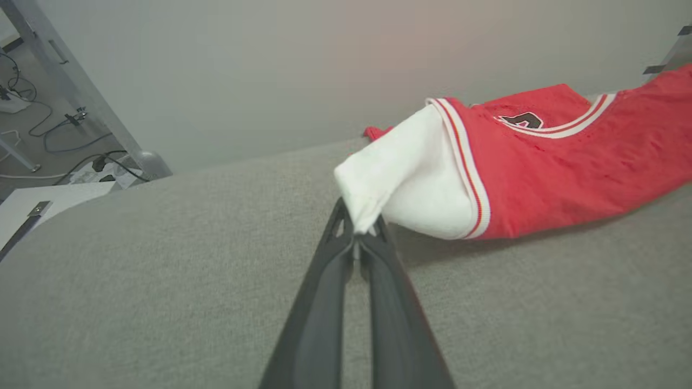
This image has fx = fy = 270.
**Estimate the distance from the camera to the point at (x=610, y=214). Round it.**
20 centimetres

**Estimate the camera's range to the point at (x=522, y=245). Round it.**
20 centimetres

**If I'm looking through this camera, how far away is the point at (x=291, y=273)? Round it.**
19 centimetres

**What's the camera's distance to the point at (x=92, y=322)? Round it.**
18 centimetres

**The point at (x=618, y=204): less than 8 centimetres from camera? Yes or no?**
no

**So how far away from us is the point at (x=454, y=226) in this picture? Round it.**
15 centimetres

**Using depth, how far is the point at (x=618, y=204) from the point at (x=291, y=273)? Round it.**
26 centimetres

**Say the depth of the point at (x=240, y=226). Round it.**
23 centimetres

